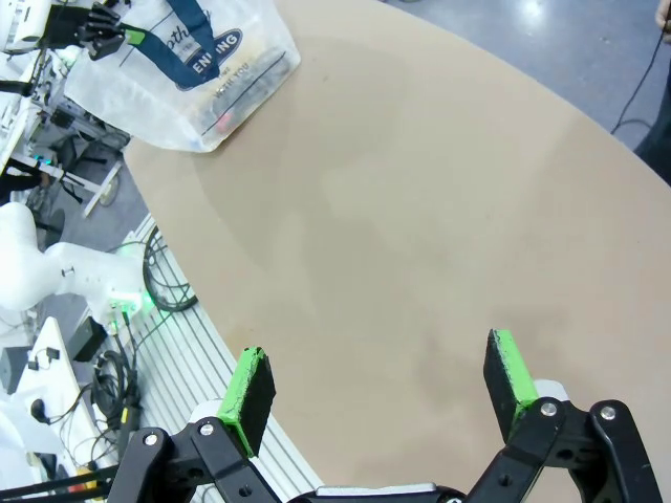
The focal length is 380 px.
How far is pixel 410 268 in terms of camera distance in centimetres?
48.5

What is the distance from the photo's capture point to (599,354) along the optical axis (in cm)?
35.1

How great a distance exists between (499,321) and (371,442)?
21.8 centimetres

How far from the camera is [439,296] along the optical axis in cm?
45.9

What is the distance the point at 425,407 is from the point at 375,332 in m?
0.114

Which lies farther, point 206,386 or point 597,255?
point 206,386

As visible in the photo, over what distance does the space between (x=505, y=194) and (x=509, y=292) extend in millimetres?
128

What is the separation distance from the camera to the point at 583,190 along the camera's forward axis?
15.88 inches

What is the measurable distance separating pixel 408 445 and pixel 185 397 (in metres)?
0.501

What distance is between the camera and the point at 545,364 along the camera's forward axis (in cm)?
37.9

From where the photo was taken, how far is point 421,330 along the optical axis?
45.7 cm

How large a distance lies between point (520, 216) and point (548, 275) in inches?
3.24

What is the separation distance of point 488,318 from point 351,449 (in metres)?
0.239

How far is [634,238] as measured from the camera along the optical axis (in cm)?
35.8

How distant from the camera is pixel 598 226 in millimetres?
385

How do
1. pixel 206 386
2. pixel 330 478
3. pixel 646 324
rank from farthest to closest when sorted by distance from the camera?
1. pixel 206 386
2. pixel 330 478
3. pixel 646 324

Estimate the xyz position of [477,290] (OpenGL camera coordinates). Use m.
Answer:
(0.179, -0.034, -0.439)

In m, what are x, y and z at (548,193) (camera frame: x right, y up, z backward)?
(0.277, 0.087, -0.424)

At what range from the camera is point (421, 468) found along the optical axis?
0.409 metres

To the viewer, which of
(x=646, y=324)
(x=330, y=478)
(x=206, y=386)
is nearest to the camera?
(x=646, y=324)

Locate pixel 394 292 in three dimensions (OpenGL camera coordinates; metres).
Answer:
(0.084, -0.039, -0.486)

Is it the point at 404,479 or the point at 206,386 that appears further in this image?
the point at 206,386
